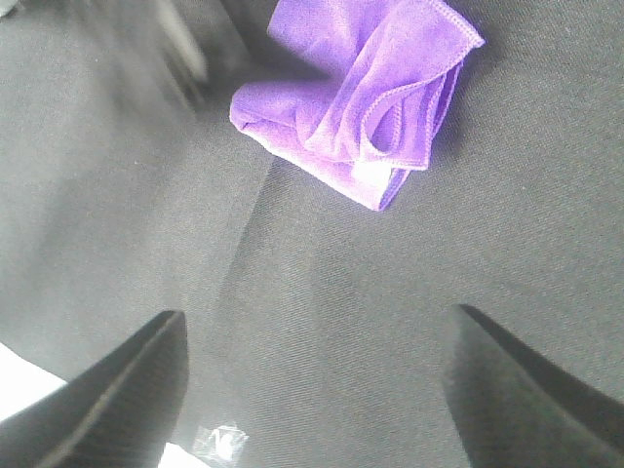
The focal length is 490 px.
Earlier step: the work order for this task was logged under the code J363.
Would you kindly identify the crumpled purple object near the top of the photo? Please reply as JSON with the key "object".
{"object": "cloth"}
how far away is the towel at [361, 97] from the camera in this shot
Maybe 30.3 cm.
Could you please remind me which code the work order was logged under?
The work order was logged under the code J363.
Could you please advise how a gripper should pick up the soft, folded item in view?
Pinch a raised fold of the fabric gently and lift it slowly so that it doesn't slip out.
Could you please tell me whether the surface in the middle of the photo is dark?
Yes, the surface in the middle of the photo is dark grey.
Checking: how far is the spot at pixel [214, 338] from my camera right now?
It's 39.0 cm away.
